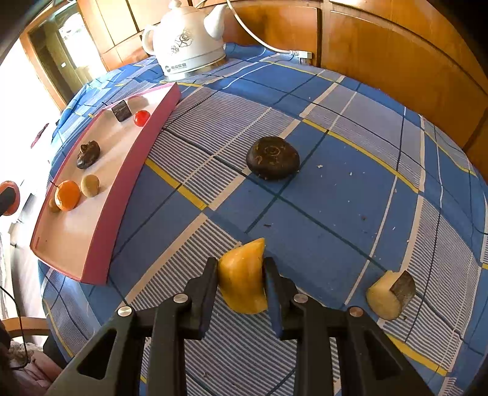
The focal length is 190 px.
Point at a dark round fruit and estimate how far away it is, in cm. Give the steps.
Location: (271, 158)
Edge pixels: (253, 144), (292, 173)
Span in the image = √((292 − 253)² + (173 − 144)²) = 49 px
Actual span ≈ 4.1 cm
Distance from the camera = focal length × actual span ÷ span in the image = 190 × 4.1 ÷ 49 = 15.9 cm
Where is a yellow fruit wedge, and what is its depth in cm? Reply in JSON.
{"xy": [239, 270], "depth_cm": 10.3}
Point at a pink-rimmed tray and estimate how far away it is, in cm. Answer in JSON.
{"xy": [84, 242], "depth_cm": 15.4}
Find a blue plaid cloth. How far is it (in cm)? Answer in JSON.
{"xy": [383, 193], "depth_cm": 14.5}
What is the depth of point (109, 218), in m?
0.140
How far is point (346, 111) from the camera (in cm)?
20.0
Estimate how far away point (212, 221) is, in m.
0.151
